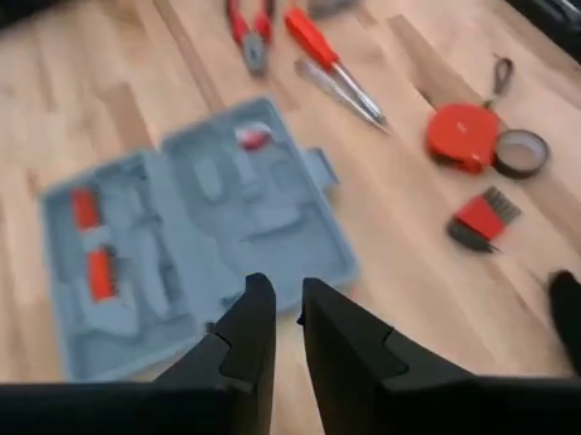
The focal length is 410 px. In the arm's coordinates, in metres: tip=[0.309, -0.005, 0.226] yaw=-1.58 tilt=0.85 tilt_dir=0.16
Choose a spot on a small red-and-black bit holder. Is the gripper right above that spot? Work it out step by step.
Small red-and-black bit holder: pixel (479, 214)
Going straight down, the gripper lands at: (324, 388)
Error right in the picture: about 0.138 m
Error up in the picture: about 0.131 m
Picture right, in the arm's axes = (cos(yaw), sin(yaw)) = (cos(-1.58), sin(-1.58)) = (-0.009, -1.000)
Picture up, in the arm's axes = (-sin(yaw), cos(yaw)) = (1.000, -0.009)
Move = error right * picture right + error up * picture up = 0.138 * (-0.009, -1.000) + 0.131 * (1.000, -0.009) = (0.130, -0.139) m
Target = tip + move = (0.309, -0.005) + (0.130, -0.139) = (0.439, -0.144) m
Length of the move = sqrt(0.130^2 + (-0.139)^2) = 0.190 m
Lined up (within 0.02 m)? 0.190 >= 0.02, so no
